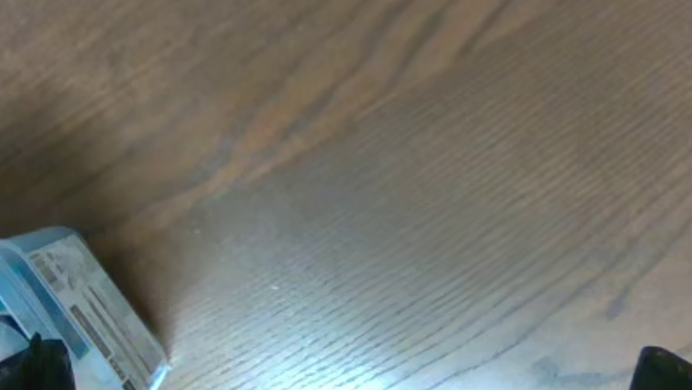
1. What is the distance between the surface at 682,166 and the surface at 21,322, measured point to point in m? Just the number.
0.359
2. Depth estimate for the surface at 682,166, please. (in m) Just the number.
0.325
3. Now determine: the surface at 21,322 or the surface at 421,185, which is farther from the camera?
surface at 421,185
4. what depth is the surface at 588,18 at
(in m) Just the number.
0.315
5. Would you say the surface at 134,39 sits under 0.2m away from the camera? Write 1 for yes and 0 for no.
0
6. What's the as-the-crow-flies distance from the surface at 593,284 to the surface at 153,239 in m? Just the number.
0.262
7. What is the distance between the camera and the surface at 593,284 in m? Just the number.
0.335
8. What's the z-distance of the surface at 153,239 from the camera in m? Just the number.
0.335
